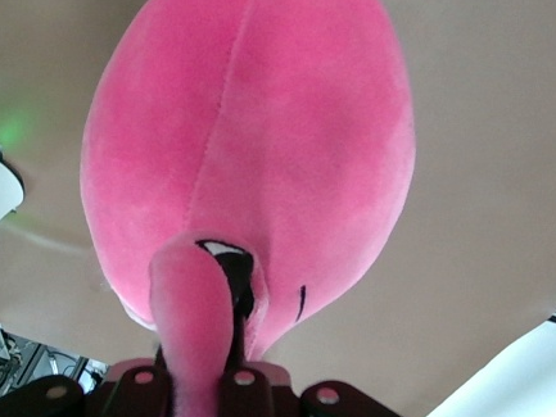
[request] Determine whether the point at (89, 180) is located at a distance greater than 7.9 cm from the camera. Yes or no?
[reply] yes
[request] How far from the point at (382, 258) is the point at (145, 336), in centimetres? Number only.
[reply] 63.9
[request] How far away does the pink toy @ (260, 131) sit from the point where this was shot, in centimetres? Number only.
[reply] 17.9
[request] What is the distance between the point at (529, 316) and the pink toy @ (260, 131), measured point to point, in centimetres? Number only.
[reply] 85.9
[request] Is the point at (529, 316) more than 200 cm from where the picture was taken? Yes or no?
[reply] no
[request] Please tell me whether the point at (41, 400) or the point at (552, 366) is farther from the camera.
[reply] point at (552, 366)
